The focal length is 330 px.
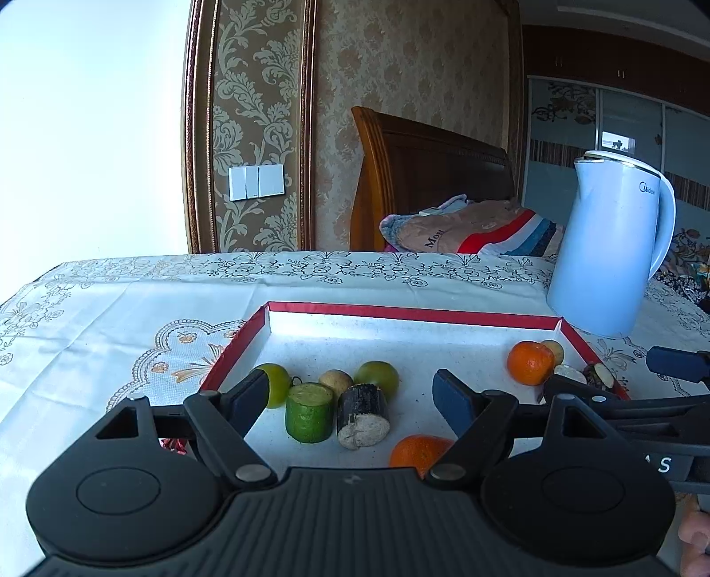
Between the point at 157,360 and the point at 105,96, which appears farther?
the point at 105,96

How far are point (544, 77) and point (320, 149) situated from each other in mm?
3092

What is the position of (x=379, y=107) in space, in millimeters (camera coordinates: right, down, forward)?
(113, -743, 1169)

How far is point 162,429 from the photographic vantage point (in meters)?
0.08

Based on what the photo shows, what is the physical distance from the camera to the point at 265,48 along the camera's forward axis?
2.301 ft

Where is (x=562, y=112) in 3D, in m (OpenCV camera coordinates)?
(2.190, -1.891, 2.542)

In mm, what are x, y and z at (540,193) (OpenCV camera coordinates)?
(2004, -1076, 2992)

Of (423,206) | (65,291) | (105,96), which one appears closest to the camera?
(65,291)

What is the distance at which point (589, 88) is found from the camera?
7.286 feet

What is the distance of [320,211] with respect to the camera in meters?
1.11

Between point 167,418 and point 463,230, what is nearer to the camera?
point 167,418

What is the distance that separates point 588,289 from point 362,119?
977mm

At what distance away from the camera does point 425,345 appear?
313 millimetres

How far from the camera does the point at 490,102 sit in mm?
1944

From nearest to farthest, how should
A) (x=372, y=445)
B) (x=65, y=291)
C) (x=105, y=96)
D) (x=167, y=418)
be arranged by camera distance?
1. (x=167, y=418)
2. (x=372, y=445)
3. (x=65, y=291)
4. (x=105, y=96)

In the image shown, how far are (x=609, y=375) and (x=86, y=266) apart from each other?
787 millimetres

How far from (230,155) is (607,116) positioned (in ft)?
11.72

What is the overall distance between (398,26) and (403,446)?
1557mm

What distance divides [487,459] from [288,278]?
16.49 inches

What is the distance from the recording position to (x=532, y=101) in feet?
8.89

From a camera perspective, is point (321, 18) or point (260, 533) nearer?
point (260, 533)

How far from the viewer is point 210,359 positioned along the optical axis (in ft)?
0.93

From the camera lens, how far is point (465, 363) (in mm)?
286
